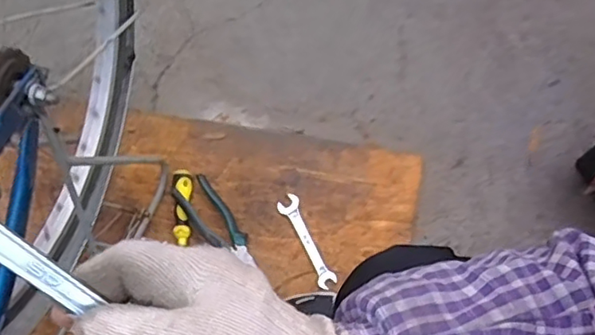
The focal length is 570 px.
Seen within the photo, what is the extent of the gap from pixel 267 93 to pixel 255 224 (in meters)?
0.235

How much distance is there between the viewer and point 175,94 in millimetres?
997

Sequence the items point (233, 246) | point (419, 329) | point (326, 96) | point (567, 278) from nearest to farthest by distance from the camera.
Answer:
point (419, 329)
point (567, 278)
point (233, 246)
point (326, 96)

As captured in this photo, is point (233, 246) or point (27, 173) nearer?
point (27, 173)

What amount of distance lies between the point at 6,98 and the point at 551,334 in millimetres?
467

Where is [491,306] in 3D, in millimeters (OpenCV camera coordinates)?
(101, 73, 290)

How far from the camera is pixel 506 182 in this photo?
0.932 metres

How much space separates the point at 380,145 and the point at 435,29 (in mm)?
217

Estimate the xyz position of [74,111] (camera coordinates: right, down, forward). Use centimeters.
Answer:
(-36.7, -8.8, 97.1)

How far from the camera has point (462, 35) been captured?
3.245ft

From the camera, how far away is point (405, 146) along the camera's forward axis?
966 millimetres

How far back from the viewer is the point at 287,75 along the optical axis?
1.000 meters

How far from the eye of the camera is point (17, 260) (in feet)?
0.876

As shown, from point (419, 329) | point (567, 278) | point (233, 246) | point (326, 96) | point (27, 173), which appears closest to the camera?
point (419, 329)

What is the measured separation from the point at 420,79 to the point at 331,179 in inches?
9.12

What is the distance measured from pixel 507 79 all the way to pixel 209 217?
53.8 centimetres

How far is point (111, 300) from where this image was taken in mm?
280

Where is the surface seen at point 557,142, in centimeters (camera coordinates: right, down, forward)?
(42.9, -3.8, 95.0)

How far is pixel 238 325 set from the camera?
0.256m

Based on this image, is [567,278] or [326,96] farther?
[326,96]

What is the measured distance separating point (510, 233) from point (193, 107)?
568mm

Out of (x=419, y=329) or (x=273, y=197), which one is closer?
(x=419, y=329)

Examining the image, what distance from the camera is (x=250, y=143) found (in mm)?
937
